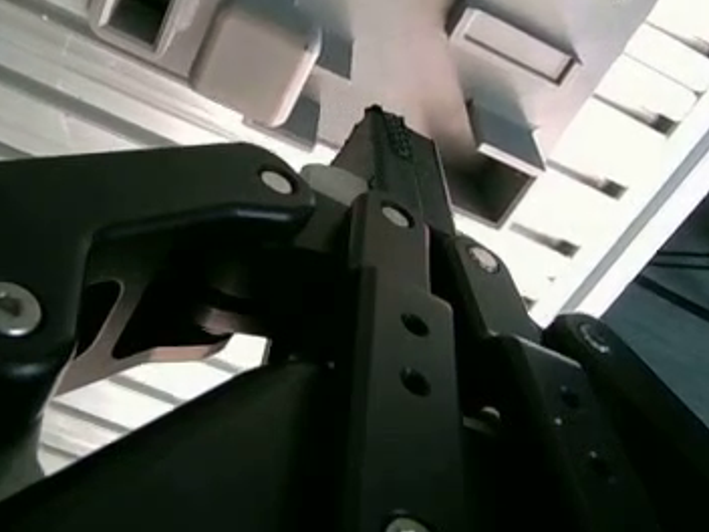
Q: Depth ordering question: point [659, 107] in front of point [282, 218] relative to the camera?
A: no
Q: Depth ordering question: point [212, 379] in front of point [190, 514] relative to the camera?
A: no
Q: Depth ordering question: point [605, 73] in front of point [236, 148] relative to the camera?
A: no
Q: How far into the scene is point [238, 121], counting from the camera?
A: 37.7 cm
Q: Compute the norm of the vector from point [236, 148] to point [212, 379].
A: 37.2 cm
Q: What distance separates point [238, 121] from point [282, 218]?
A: 27.6 cm
